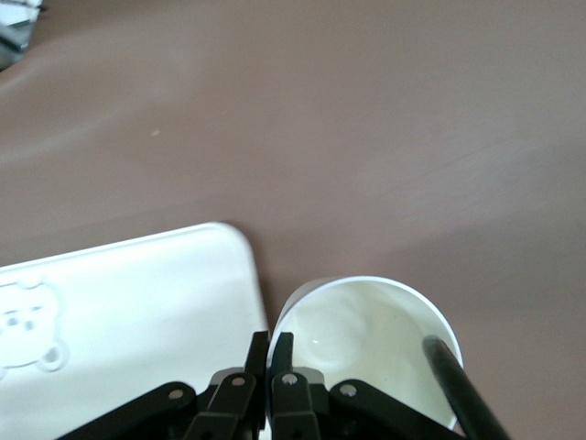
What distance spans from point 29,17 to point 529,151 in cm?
44.8

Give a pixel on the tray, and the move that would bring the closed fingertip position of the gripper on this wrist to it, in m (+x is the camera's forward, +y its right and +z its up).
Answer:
(137,312), offset (0.150, -0.129, -0.021)

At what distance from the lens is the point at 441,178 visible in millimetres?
289

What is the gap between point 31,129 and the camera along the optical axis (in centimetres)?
32.5

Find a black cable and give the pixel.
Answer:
(454,385)

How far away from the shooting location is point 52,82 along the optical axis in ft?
1.056

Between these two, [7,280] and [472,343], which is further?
[7,280]

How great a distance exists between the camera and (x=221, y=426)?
3.46 inches

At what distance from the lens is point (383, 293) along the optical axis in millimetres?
194

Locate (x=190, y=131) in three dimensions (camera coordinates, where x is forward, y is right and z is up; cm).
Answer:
(31.0, -9.1, 7.9)

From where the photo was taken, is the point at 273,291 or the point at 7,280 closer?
the point at 273,291

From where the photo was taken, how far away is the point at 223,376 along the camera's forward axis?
0.411ft

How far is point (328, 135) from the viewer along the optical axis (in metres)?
0.298

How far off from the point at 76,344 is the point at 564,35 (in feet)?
1.607

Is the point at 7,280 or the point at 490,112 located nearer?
the point at 490,112

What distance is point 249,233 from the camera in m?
0.306

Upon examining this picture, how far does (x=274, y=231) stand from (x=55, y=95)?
0.780ft

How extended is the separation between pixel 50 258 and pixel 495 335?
39.4cm

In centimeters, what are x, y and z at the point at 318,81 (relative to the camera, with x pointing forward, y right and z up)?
(29.8, 1.9, 11.8)
